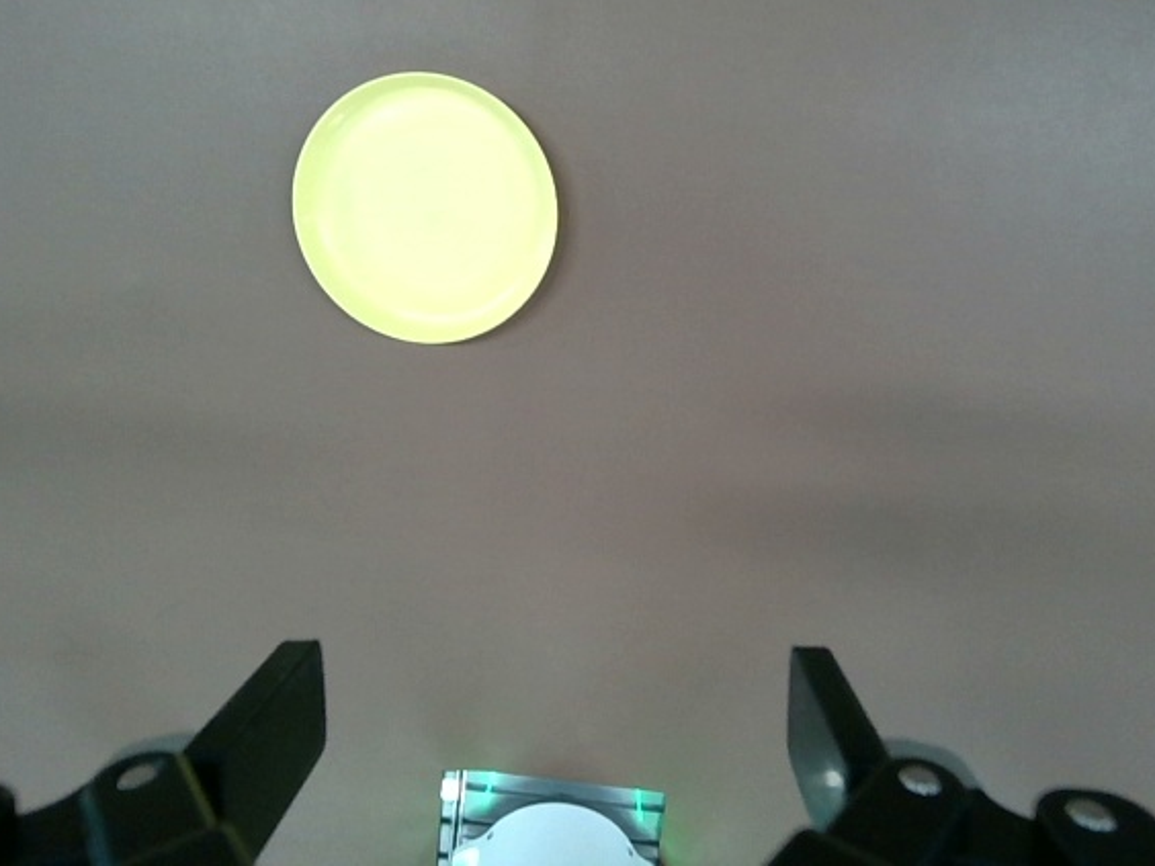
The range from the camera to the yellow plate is 22.0in.
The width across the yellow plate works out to 7.3in.
